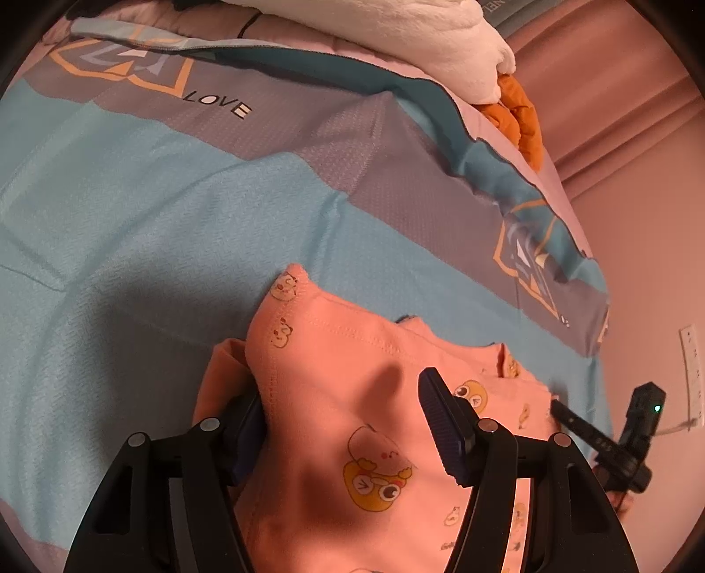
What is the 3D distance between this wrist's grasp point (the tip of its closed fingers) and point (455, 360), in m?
0.075

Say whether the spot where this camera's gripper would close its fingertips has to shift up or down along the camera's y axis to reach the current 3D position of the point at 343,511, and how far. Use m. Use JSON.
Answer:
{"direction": "down", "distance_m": 0.049}

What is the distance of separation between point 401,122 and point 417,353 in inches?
8.96

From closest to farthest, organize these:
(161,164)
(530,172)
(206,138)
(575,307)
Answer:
(161,164) < (206,138) < (530,172) < (575,307)

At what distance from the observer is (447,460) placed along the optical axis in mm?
77

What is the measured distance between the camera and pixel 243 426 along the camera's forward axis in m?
0.073

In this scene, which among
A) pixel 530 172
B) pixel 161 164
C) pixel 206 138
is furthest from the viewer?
pixel 530 172

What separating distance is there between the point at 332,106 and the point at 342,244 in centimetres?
15.3

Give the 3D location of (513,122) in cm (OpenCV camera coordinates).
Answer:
(31.5, -35.1, 37.3)

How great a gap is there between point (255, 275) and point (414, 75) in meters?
0.254

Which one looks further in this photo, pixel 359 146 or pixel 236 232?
pixel 359 146

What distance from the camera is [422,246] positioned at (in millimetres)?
206

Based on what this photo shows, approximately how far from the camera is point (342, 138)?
17.5cm

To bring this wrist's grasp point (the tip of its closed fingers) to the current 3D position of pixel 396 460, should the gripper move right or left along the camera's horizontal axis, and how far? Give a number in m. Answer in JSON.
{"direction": "right", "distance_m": 0.021}

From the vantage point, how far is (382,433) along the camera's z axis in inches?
4.69

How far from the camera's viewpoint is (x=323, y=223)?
0.156 meters

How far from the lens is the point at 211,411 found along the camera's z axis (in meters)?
0.085

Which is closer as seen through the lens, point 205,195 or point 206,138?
point 205,195

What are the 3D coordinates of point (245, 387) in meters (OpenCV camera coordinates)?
(-0.040, 0.032, 0.093)

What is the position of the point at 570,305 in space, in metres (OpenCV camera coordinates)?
(0.442, 0.006, 0.418)

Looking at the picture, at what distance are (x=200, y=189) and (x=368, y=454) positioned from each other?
5.83 inches

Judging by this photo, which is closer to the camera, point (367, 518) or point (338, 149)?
point (367, 518)

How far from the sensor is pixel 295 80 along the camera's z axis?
0.204m

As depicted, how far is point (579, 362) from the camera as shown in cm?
37.8

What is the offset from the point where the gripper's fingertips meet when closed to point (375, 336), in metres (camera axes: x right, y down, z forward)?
(0.012, -0.018, 0.004)

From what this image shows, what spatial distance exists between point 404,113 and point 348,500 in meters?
0.317

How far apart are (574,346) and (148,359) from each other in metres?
0.593
